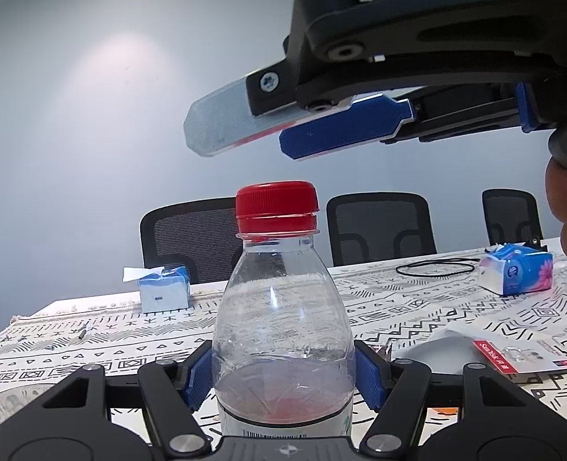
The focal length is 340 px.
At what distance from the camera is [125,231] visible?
150.8cm

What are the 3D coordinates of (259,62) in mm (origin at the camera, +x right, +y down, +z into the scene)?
(-130, -935, 1697)

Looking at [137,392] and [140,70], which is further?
[140,70]

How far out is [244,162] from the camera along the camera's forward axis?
1.670 meters

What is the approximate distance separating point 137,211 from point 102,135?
17.97 inches

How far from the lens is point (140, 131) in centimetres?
154.0

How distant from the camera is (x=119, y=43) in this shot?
4.939ft

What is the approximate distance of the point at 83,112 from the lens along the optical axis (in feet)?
4.772

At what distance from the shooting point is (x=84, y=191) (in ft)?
4.774

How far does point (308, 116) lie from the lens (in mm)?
80

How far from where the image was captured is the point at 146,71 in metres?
1.547

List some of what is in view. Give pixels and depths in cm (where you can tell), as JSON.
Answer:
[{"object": "card packet", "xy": [523, 354], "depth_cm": 24.9}, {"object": "red cap", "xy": [276, 208], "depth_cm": 11.0}, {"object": "clear plastic bottle", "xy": [281, 323]}]

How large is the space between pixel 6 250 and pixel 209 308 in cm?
149.6

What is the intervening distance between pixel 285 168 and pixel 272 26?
2.933 ft

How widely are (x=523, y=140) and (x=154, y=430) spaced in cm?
305.5

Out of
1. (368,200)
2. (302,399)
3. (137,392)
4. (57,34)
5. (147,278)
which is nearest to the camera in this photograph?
(137,392)

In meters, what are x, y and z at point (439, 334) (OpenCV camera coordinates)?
(0.184, 0.118, 0.351)

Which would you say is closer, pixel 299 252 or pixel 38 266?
pixel 299 252
